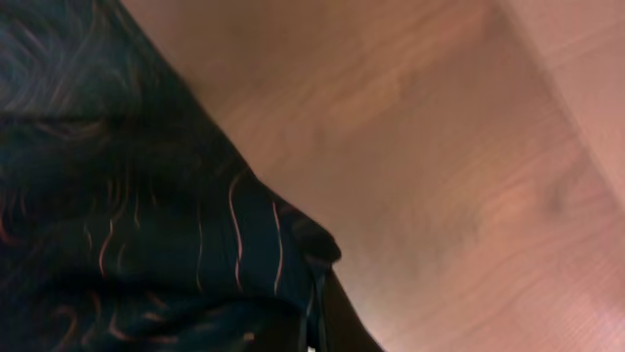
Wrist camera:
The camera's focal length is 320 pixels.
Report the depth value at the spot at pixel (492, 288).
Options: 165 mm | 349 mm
349 mm
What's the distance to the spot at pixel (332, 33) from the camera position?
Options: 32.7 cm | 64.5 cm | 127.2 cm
32.7 cm
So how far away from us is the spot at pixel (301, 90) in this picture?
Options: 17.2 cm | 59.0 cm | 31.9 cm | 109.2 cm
31.9 cm
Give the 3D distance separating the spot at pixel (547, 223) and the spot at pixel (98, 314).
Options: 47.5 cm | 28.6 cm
47.5 cm
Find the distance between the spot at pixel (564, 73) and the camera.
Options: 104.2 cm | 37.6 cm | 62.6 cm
37.6 cm
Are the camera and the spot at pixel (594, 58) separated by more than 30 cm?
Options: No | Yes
Yes
